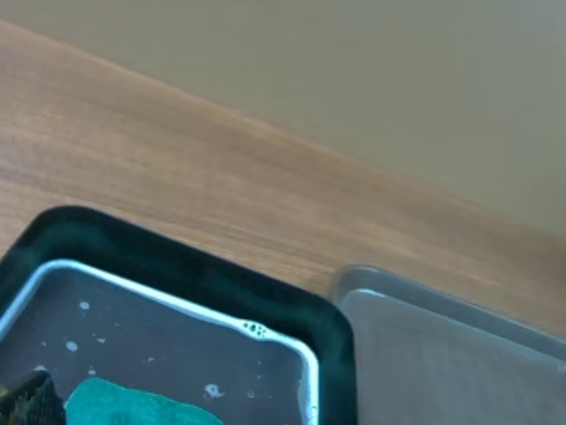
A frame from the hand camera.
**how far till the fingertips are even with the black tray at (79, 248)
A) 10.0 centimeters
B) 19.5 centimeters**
B)

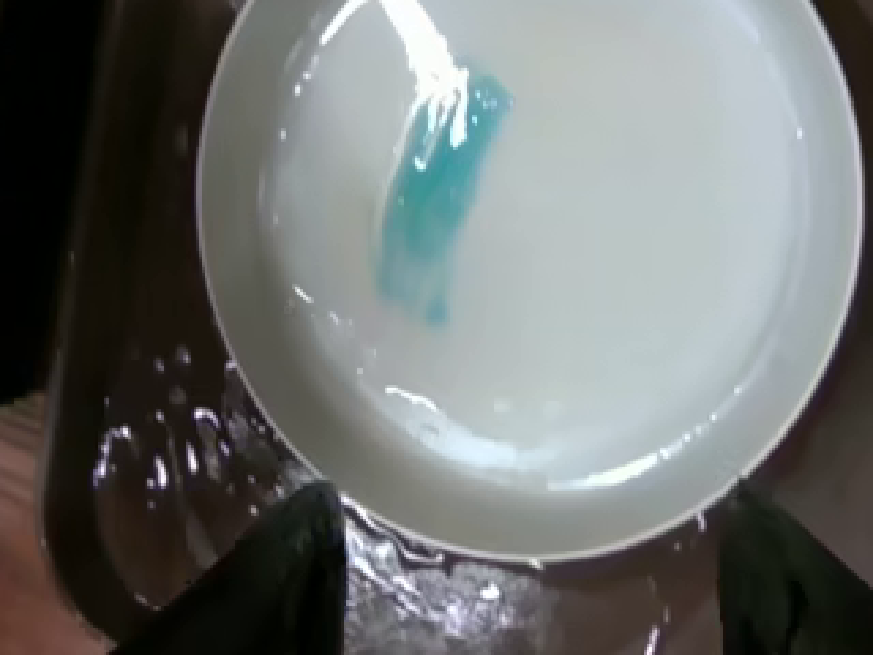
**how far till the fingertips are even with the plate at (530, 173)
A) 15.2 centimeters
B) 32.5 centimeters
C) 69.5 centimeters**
A)

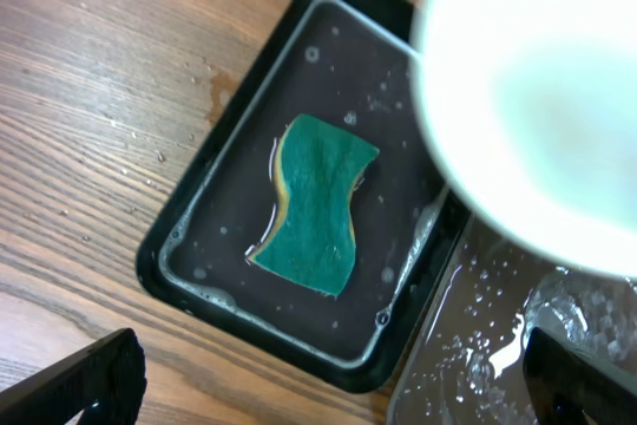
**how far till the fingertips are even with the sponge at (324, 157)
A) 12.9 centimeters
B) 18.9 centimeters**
B)

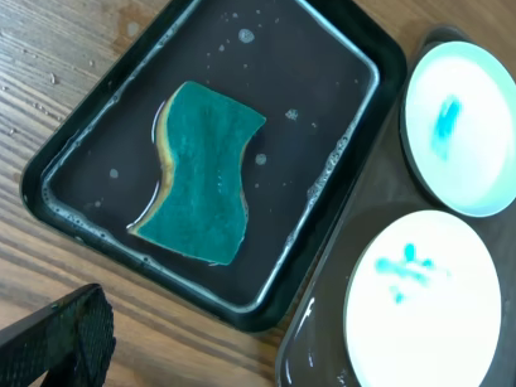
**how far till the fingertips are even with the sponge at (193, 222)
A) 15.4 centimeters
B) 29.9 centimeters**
A)

